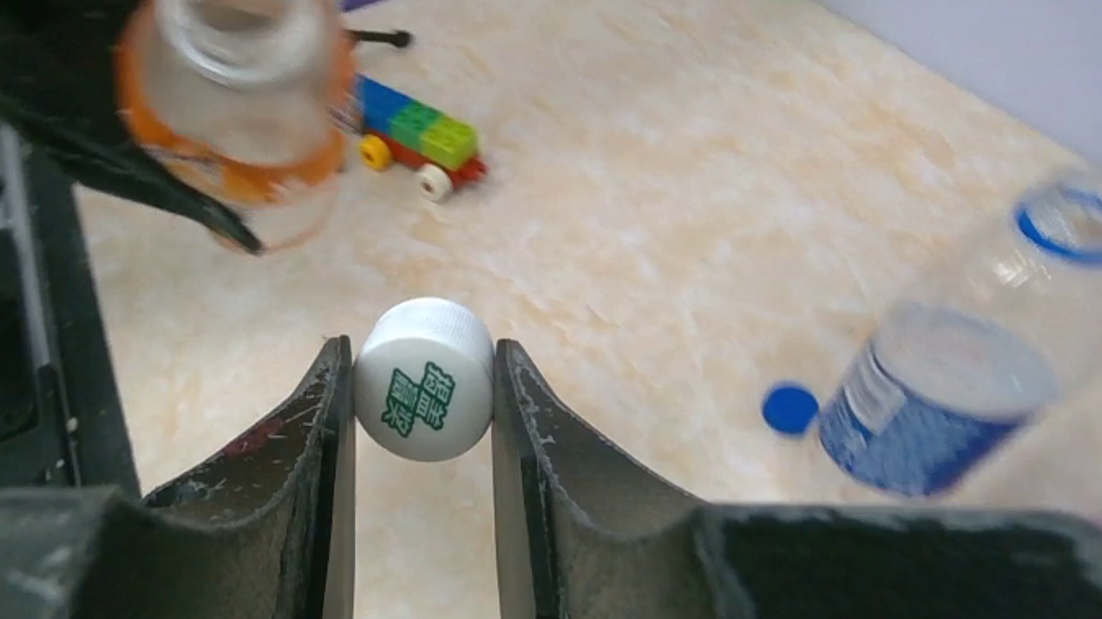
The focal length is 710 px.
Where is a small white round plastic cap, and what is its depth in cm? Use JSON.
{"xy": [424, 357], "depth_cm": 13.1}
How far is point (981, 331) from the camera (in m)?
0.244
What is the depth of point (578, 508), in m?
0.068
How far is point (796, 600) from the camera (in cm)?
3.1
